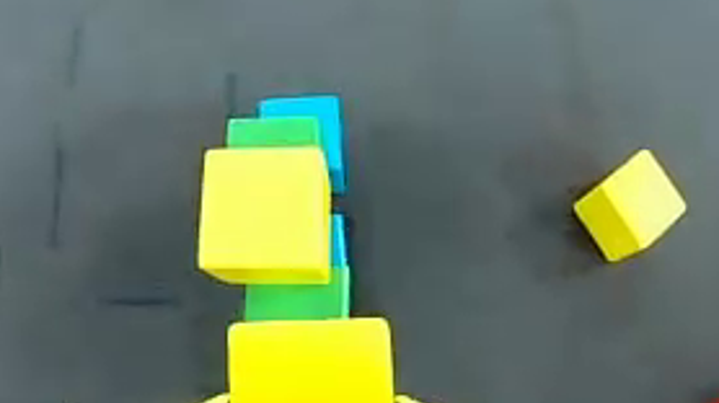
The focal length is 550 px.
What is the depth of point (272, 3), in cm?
25.5
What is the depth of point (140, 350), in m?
0.209
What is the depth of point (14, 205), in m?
0.233
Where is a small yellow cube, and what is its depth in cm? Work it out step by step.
Location: (311, 399)
Opposite edges: (228, 399), (397, 399)
Span in pixels = 397 − 228 = 169 px
Physical span ≈ 3.5 cm
Depth = focal length × physical span ÷ span in pixels = 550 × 3.5 ÷ 169 = 11.4 cm
